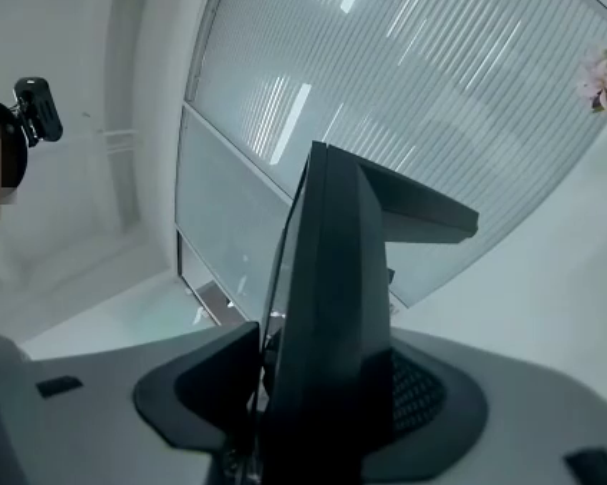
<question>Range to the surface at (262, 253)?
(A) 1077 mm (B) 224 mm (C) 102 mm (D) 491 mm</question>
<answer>A</answer>
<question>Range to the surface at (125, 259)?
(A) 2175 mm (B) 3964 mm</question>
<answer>A</answer>
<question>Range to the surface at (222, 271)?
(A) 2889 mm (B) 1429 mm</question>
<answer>B</answer>
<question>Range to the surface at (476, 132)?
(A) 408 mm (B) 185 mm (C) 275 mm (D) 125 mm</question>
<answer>A</answer>
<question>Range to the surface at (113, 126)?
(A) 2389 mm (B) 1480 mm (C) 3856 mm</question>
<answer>B</answer>
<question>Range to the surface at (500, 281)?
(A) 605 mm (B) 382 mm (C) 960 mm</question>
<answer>B</answer>
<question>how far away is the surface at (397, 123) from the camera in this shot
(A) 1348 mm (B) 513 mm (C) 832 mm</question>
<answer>B</answer>
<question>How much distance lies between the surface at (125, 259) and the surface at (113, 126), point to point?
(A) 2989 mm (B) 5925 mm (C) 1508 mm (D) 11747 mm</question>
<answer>C</answer>
